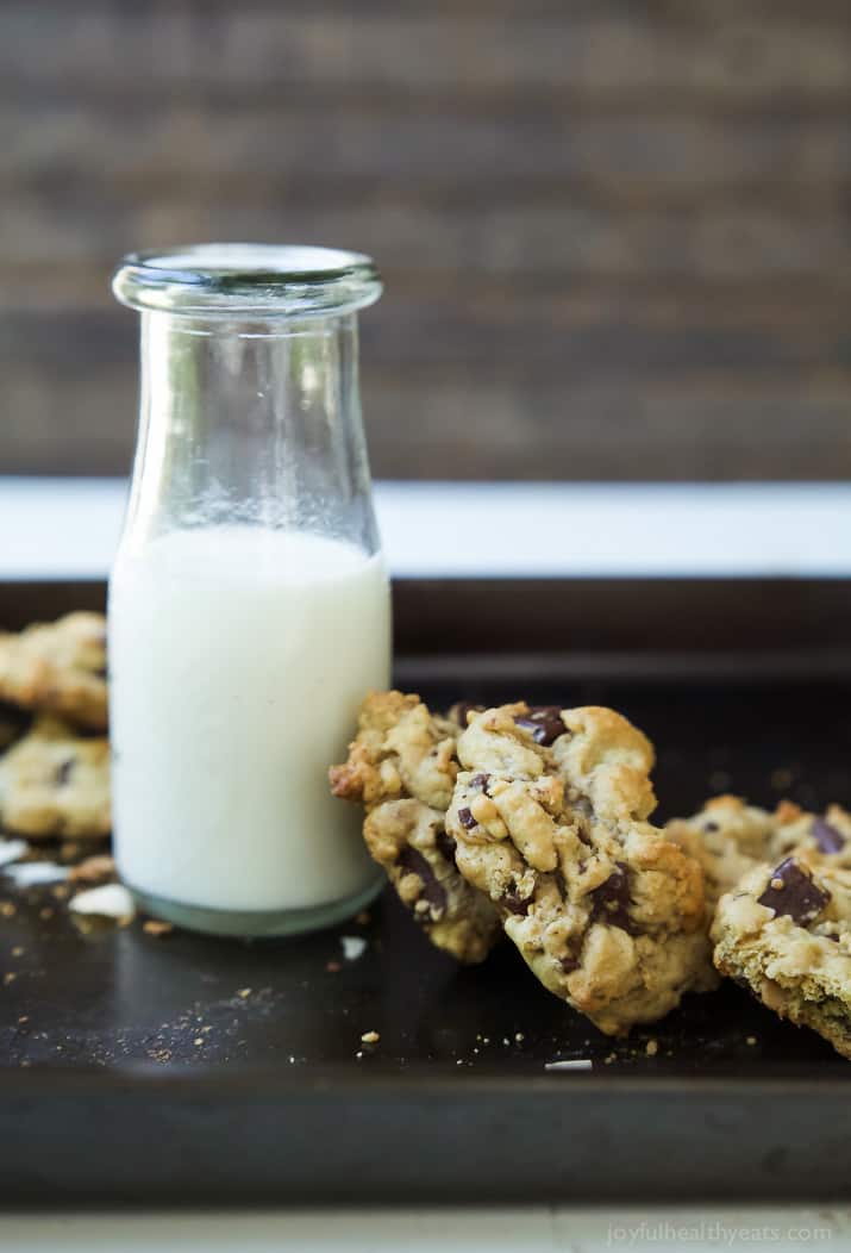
Seen from the camera, the spot at pixel (601,954) lies at a depth of 0.442 metres.
The camera sees the glass milk bottle at a depth of 0.476 metres.
The white milk lies at roughly 0.484 metres from the camera.
In this image, the depth of the glass bottle rim is roughly 0.463 metres.
Seen from the camera, the cookie seen at (579,861) lies at a depth of 0.448 metres.
